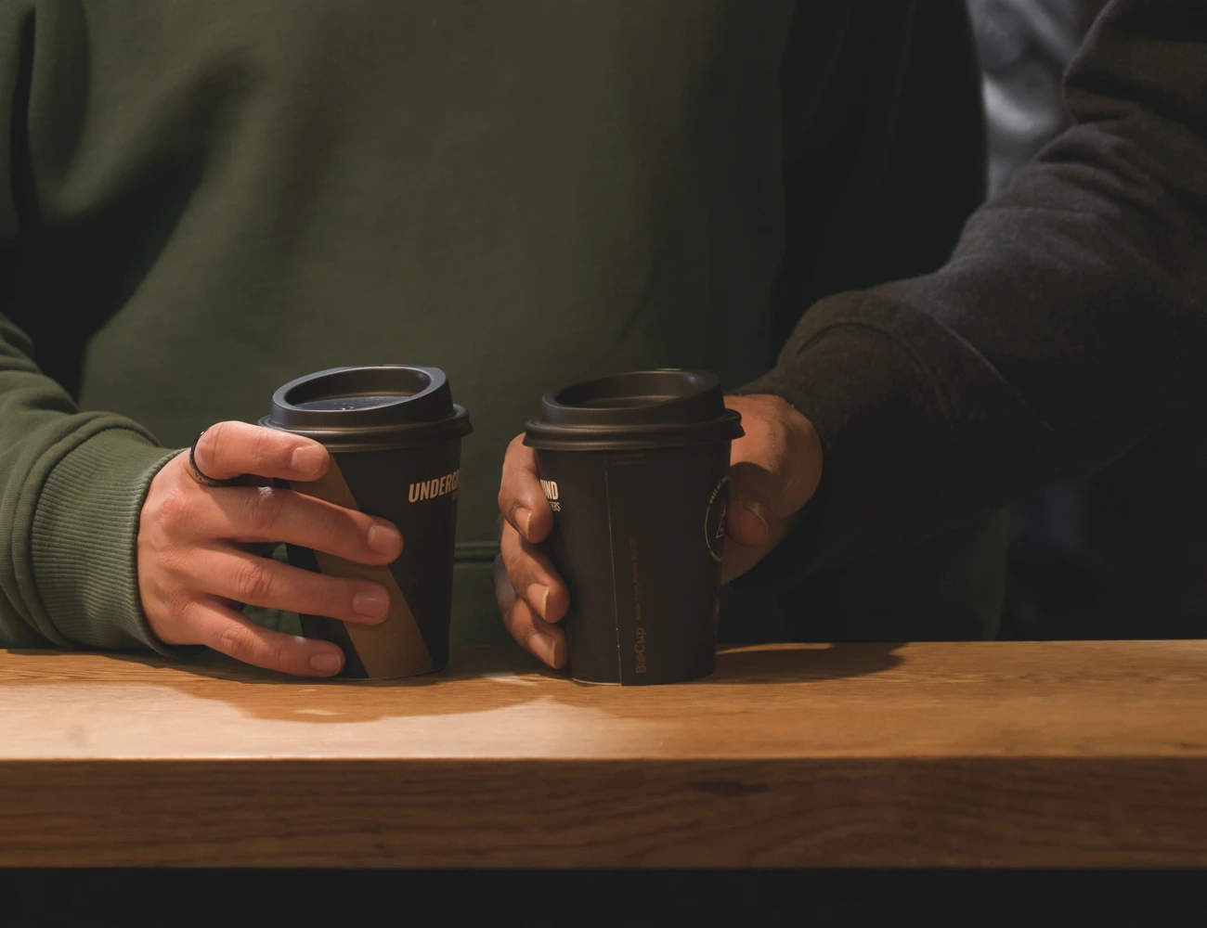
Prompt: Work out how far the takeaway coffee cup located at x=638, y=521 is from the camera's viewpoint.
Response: Approximately 660 millimetres.

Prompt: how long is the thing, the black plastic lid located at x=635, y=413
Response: Approximately 77 millimetres.

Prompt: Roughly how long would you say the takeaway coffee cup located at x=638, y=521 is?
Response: Approximately 118 millimetres.

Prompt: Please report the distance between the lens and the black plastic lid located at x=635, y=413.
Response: Approximately 646 millimetres.

